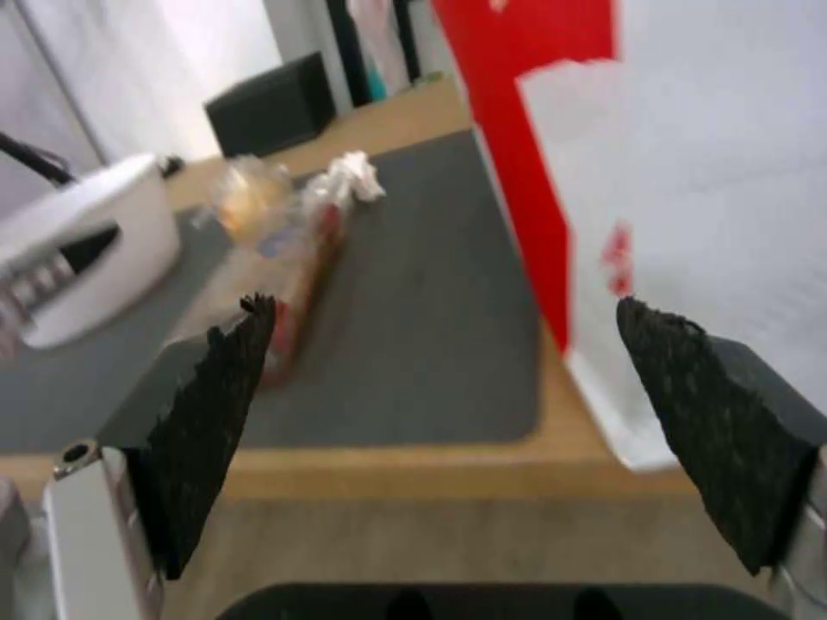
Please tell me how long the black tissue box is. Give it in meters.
Approx. 0.224 m
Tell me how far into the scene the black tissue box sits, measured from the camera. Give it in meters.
Approx. 0.750 m
